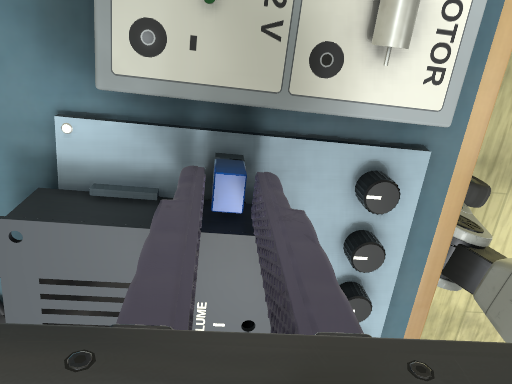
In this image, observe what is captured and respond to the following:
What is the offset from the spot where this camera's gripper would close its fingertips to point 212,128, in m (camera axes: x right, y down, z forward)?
(-0.011, -0.035, 0.024)

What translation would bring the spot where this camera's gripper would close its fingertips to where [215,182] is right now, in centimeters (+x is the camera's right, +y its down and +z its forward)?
(-0.6, -0.4, -0.6)

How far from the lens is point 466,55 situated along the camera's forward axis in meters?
0.193

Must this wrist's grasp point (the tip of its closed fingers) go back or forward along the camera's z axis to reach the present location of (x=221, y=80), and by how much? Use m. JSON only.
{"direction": "back", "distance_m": 0.019}

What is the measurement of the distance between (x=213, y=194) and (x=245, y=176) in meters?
0.018

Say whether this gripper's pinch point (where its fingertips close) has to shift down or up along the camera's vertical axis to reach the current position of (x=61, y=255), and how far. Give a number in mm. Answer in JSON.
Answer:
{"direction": "down", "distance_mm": 31}

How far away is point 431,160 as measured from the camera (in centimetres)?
24.9

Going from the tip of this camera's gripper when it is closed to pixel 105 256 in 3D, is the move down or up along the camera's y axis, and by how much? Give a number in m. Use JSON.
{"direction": "down", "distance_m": 0.032}

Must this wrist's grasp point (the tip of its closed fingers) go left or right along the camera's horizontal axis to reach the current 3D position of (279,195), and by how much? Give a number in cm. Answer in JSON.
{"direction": "right", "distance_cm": 2.4}

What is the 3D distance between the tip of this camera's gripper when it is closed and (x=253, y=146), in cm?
3.6

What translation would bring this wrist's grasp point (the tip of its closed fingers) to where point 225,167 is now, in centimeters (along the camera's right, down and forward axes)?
(-0.2, -1.2, 0.1)

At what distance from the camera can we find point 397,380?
71mm

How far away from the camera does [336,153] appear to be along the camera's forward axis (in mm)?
236

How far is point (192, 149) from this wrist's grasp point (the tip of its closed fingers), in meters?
0.038

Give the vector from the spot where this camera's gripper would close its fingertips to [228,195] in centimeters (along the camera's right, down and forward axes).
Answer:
(0.0, 0.2, -0.3)

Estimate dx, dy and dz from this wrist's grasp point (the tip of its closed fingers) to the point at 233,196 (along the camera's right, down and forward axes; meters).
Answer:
(0.003, 0.002, -0.002)

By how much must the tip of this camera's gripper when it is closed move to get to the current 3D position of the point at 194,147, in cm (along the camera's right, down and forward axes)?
(-2.0, -2.4, 2.1)

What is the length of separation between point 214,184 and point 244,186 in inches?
0.58

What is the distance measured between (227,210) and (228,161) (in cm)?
2.8

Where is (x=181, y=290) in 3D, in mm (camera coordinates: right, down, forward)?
(-19, 25, 106)
